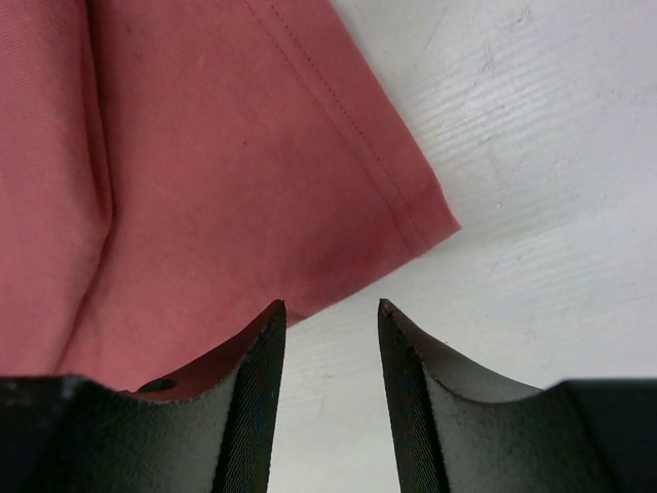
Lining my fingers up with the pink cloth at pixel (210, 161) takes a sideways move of 1.7 inches left.
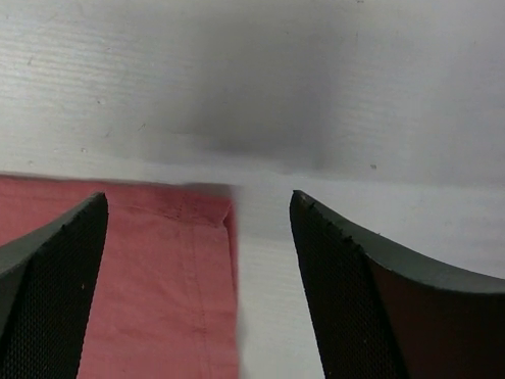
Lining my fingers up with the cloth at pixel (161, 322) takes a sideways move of 0.8 inches left.
